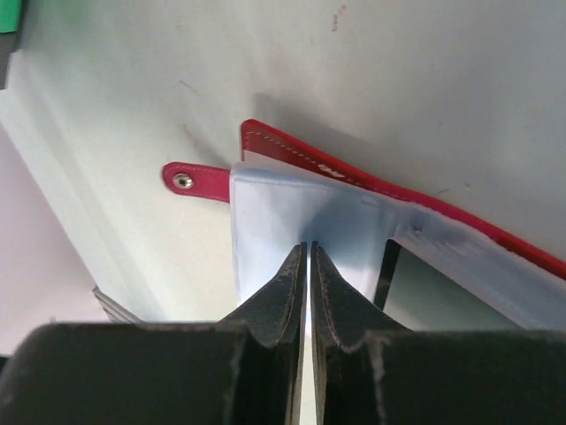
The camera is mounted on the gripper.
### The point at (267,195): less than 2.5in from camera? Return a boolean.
False

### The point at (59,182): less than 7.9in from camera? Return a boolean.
False

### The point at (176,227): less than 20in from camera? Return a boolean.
True

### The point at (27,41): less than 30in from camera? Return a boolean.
True

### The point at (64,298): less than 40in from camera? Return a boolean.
True

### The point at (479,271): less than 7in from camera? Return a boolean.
True

